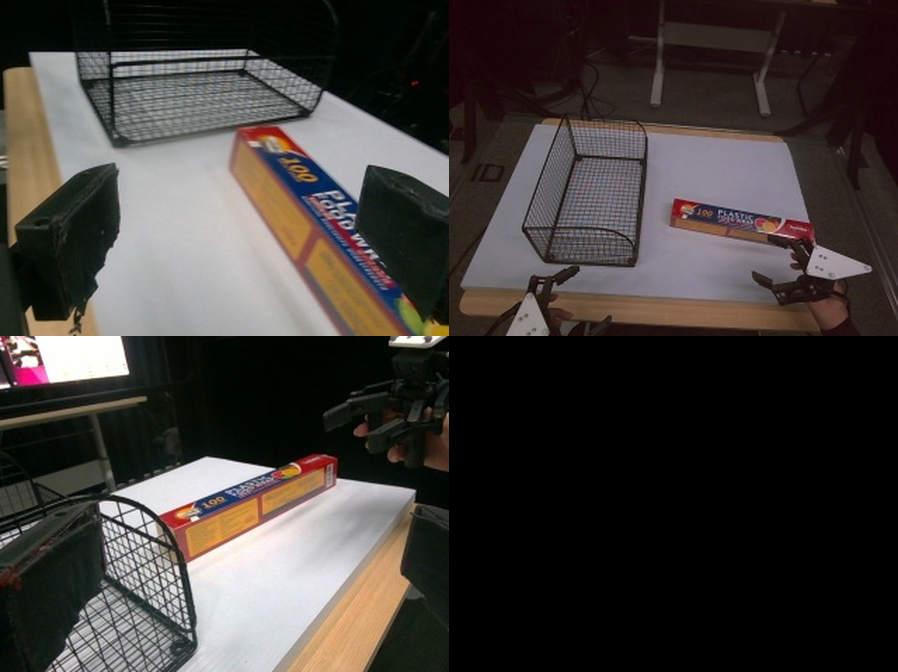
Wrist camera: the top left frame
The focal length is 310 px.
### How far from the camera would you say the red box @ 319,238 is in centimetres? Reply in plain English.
Measured from the camera, the red box @ 319,238 is 22.2 cm away.

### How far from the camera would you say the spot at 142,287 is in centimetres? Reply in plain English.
Measured from the camera, the spot at 142,287 is 21.4 cm away.

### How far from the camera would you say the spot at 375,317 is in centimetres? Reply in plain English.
Measured from the camera, the spot at 375,317 is 18.5 cm away.

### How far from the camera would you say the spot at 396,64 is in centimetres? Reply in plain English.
Measured from the camera, the spot at 396,64 is 173.6 cm away.

